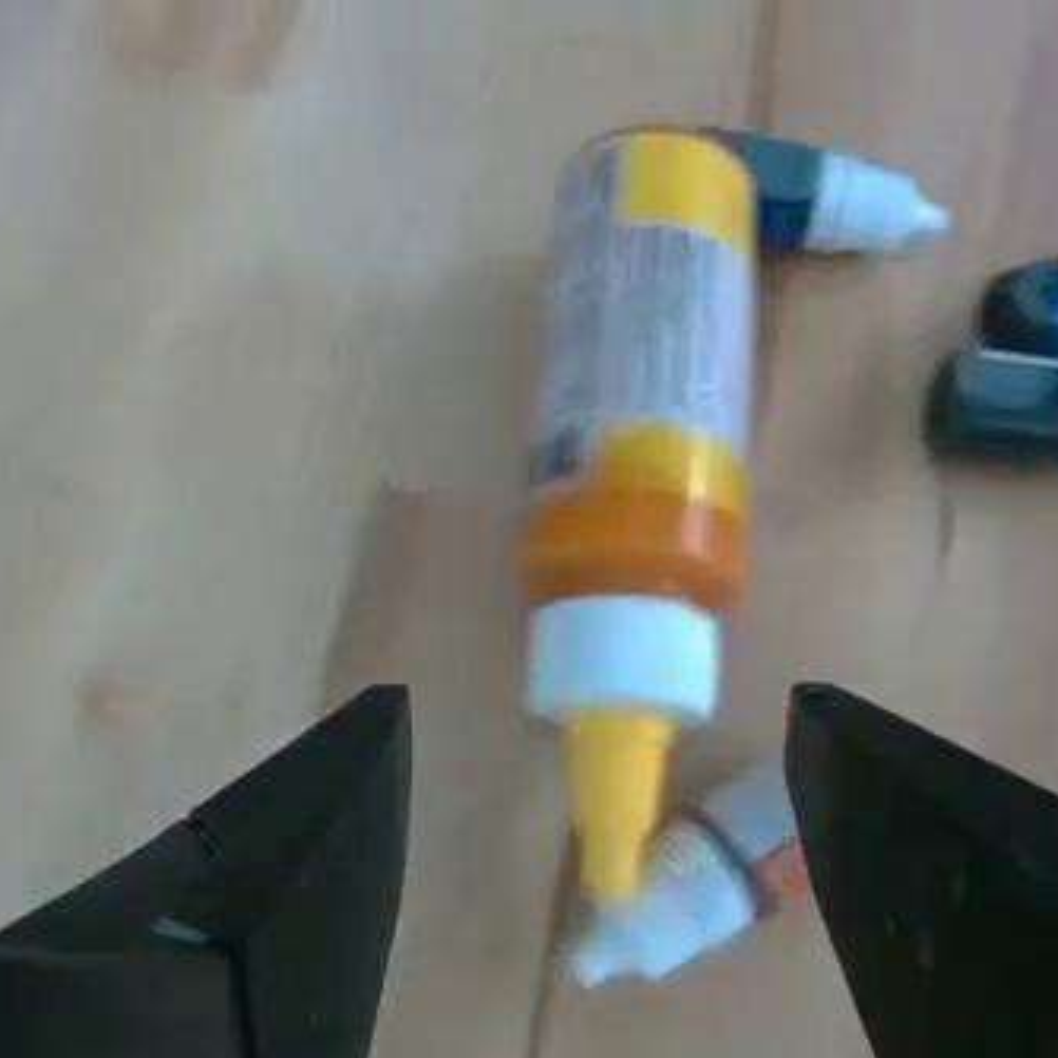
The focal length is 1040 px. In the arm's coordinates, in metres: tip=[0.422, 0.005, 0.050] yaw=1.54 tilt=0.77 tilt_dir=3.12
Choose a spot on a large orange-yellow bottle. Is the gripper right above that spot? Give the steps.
Large orange-yellow bottle: at (644, 413)
Going straight down, the gripper lands at: (603, 810)
Offset right in the picture ≈ 0.007 m
Offset up in the picture ≈ 0.055 m
Picture right, in the arm's axes = (cos(yaw), sin(yaw)) = (cos(1.54), sin(1.54)) = (0.031, 1.000)
Picture up, in the arm's axes = (-sin(yaw), cos(yaw)) = (-1.000, 0.031)
Move = offset right × picture right + offset up × picture up = 0.007 × (0.031, 1.000) + 0.055 × (-1.000, 0.031) = (-0.055, 0.009) m
Target = tip + move = (0.422, 0.005) + (-0.055, 0.009) = (0.367, 0.014) m
Length of the move = √((-0.055)² + 0.009²) = 0.056 m
Lined up (within 0.02 m)? 0.056 ≥ 0.02, so no
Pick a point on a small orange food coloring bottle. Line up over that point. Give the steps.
Small orange food coloring bottle: at (695, 888)
Going straight down, the gripper lands at: (603, 810)
Offset right in the picture ≈ 0.013 m
Offset up in the picture ≈ -0.010 m
Picture right, in the arm's axes = (cos(yaw), sin(yaw)) = (cos(1.54), sin(1.54)) = (0.031, 1.000)
Picture up, in the arm's axes = (-sin(yaw), cos(yaw)) = (-1.000, 0.031)
Move = offset right × picture right + offset up × picture up = 0.013 × (0.031, 1.000) + (-0.010) × (-1.000, 0.031) = (0.010, 0.013) m
Target = tip + move = (0.422, 0.005) + (0.010, 0.013) = (0.432, 0.018) m
Length of the move = √(0.010² + 0.013²) = 0.016 m
Lined up to begin with (within 0.02 m)? 0.016 < 0.02, so yes
